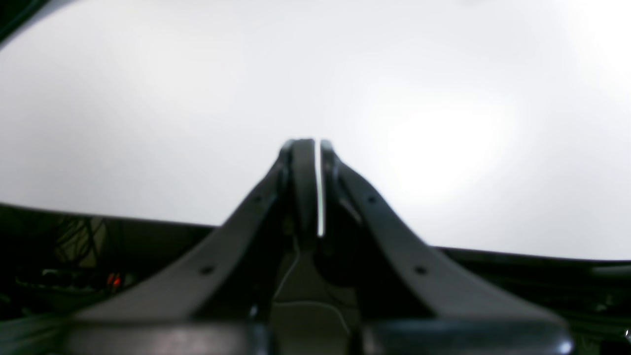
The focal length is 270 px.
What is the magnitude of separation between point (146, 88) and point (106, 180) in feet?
0.227

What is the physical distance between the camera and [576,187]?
0.763 feet

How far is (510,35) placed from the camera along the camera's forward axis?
26.4cm

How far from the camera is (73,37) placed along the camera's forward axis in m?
0.189

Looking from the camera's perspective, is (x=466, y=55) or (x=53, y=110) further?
(x=466, y=55)

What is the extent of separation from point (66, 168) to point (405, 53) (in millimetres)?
266

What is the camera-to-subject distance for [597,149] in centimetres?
24.8

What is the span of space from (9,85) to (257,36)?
0.169 m

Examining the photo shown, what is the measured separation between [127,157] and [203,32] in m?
0.109

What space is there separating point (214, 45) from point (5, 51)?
13.8 centimetres

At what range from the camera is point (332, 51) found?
0.222m

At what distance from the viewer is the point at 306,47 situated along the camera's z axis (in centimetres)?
21.9

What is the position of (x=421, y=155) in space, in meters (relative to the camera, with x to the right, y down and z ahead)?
(0.083, -0.018, 0.213)

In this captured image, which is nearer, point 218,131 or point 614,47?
point 218,131

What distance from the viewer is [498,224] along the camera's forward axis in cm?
21.5

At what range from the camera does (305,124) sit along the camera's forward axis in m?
0.202

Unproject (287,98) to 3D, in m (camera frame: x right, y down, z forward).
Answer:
(-0.022, -0.060, 0.205)

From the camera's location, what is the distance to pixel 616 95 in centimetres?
27.2

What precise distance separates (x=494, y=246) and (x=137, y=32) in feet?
1.037

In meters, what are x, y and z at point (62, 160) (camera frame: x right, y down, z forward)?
(-0.162, -0.011, 0.170)
